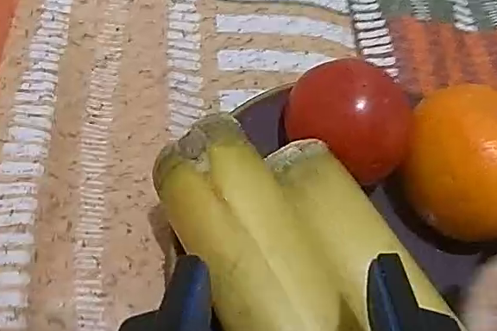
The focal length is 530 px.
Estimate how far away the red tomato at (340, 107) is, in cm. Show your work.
True size ≈ 4.8 cm
Edge pixels: (297, 81), (407, 148)
Size in pixels = √((407 - 297)² + (148 - 81)²) = 129 px
Distance = focal length × true size / size in pixels = 530 × 4.8 / 129 = 19.7 cm
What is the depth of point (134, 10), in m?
0.24
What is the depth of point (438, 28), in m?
0.30
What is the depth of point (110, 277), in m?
0.16
